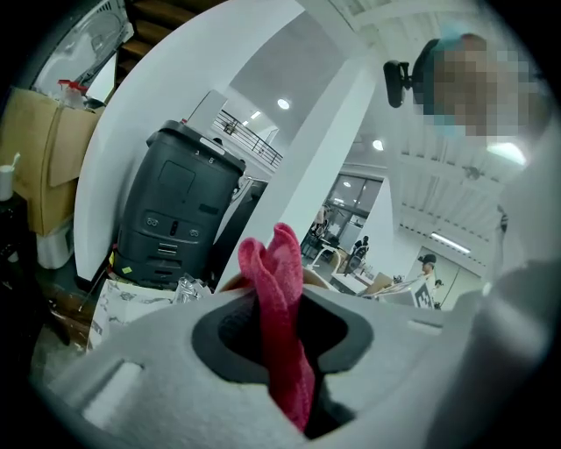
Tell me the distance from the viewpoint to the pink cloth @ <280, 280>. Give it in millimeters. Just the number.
83
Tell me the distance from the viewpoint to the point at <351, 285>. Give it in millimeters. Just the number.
1740
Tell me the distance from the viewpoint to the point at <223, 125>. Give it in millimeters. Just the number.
4278
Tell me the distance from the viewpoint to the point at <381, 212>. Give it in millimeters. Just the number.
4344
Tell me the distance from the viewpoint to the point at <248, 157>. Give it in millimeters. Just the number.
4930
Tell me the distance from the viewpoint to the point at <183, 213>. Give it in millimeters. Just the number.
596
